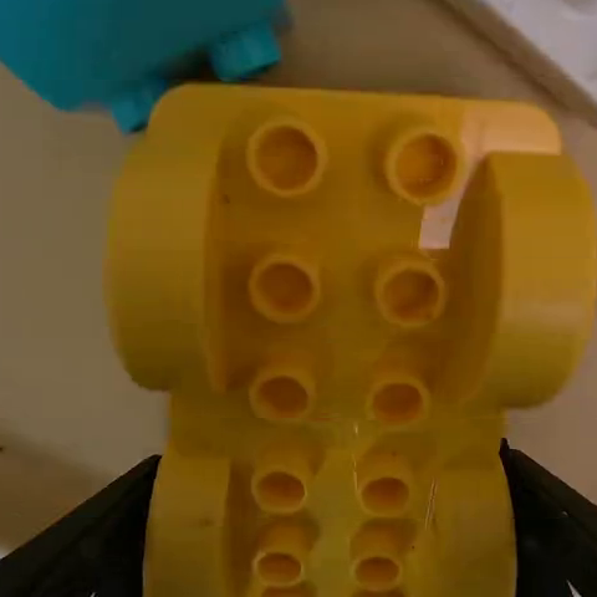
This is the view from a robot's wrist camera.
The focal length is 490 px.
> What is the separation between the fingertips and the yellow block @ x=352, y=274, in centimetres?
About 4.9 cm from the yellow block @ x=352, y=274.
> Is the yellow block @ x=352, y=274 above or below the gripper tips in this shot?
The yellow block @ x=352, y=274 appears above the gripper tips in the shot.
